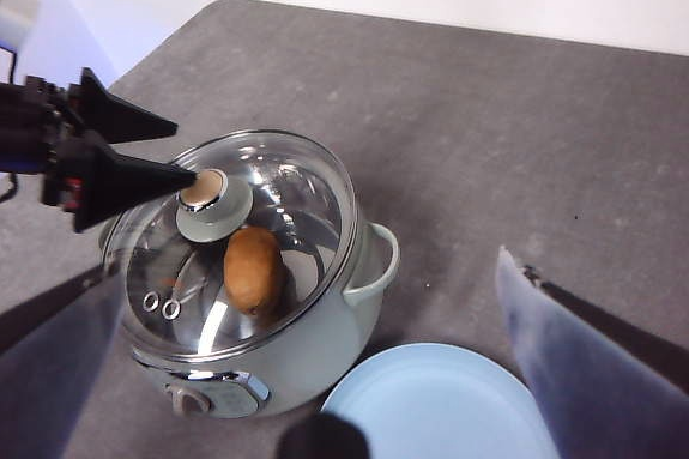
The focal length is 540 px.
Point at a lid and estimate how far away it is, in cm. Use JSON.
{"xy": [181, 315], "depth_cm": 9.8}
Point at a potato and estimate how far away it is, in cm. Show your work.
Position in the image: (253, 270)
Edges: (254, 227), (254, 315)
Size in the image = 315 − 227 = 88 px
Physical size ≈ 8.3 cm
Distance = focal length × physical size / size in the image = 540 × 8.3 / 88 = 50.9 cm
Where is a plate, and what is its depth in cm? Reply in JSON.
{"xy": [384, 396], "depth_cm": 48.2}
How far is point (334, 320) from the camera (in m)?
0.441
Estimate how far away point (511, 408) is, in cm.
7.6
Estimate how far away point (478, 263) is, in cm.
55.4
